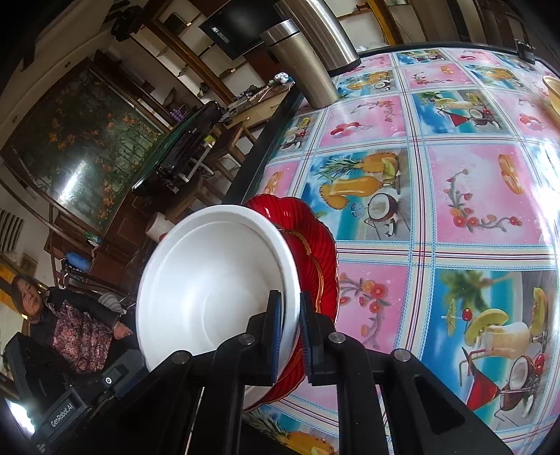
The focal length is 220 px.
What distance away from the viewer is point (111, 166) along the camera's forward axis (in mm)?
1991

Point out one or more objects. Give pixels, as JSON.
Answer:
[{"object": "seated person", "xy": [67, 326]}]

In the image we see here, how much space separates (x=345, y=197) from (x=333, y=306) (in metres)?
0.13

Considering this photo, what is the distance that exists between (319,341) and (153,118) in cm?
353.2

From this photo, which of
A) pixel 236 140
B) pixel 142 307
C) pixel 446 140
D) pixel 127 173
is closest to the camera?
pixel 142 307

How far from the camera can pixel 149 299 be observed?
15.5 cm

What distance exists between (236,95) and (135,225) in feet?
7.13

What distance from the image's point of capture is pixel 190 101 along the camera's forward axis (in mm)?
2538

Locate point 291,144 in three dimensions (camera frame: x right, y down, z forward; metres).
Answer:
(0.009, -0.156, 0.322)

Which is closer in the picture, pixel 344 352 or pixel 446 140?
pixel 344 352

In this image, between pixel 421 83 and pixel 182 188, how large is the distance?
165.9 centimetres

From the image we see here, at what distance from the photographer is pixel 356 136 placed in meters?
0.25

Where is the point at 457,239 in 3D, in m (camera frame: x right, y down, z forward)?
(0.136, -0.001, 0.132)

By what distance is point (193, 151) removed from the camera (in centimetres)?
149.2

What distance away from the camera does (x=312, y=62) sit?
0.27m

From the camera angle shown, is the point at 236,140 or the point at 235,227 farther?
the point at 236,140

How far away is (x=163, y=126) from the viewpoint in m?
2.52

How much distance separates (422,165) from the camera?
0.587 feet
